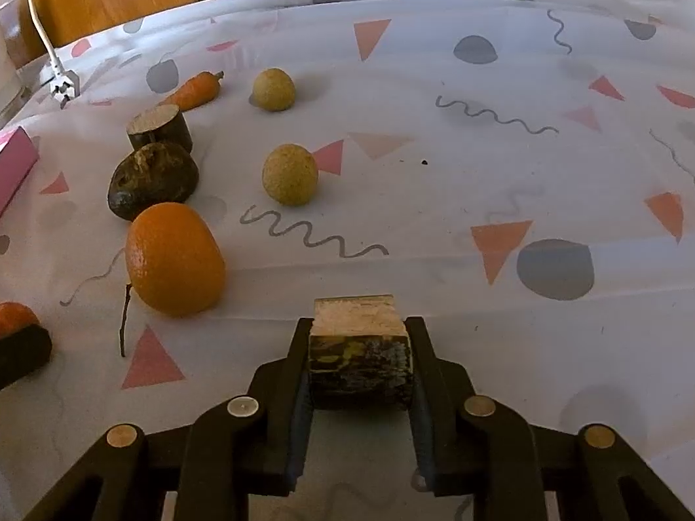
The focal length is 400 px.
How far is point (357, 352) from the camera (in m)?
0.096
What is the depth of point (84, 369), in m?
0.119
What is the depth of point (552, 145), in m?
0.178
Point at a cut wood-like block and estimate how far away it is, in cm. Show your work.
Location: (359, 358)
Opposite edges: (308, 352), (410, 351)
Apparent size = sqrt((410 - 308)^2 + (352 - 351)^2) = 102 px
Real size ≈ 2.6 cm
Depth = focal length * real size / apparent size = 400 * 2.6 / 102 = 10.2 cm
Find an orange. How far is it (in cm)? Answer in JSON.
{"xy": [177, 269], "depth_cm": 11.9}
